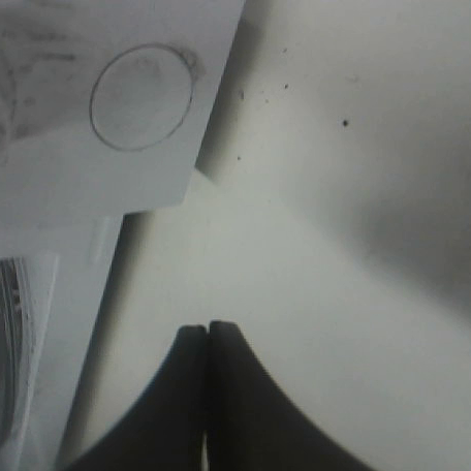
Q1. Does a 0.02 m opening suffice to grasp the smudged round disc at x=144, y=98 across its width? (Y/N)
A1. N

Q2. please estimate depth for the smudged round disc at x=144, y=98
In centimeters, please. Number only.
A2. 15.8

